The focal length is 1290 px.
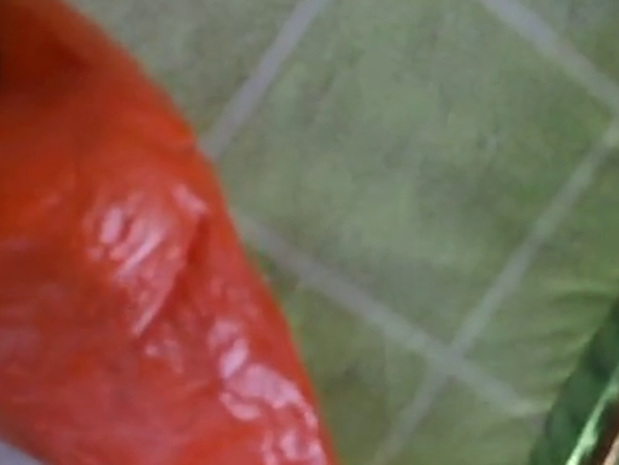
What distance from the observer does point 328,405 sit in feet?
0.578

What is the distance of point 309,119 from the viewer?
0.162 meters

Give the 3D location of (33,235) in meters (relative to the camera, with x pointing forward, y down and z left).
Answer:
(0.111, 0.000, 0.024)

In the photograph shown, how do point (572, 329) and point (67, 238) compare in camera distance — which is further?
point (572, 329)

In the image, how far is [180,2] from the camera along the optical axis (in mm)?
150

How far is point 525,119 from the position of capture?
17.6cm

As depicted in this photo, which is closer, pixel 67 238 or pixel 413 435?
pixel 67 238

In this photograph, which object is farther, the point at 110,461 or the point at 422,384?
the point at 422,384

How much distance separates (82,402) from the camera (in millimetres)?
122

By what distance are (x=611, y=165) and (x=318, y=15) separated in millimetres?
50

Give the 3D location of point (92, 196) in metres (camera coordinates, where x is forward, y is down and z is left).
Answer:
(0.113, -0.003, 0.019)

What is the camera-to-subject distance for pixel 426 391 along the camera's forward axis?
18.2 centimetres

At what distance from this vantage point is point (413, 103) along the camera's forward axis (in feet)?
0.551

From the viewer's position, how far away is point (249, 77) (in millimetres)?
157

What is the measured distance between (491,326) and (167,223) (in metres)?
0.077

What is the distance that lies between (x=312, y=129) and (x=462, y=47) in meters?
0.022

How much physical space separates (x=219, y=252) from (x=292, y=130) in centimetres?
3.9

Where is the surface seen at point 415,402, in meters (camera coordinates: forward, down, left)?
(0.182, 0.023, -0.014)

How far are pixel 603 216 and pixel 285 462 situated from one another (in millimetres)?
69

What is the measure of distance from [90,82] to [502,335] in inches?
3.42

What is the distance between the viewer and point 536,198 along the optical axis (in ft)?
0.592
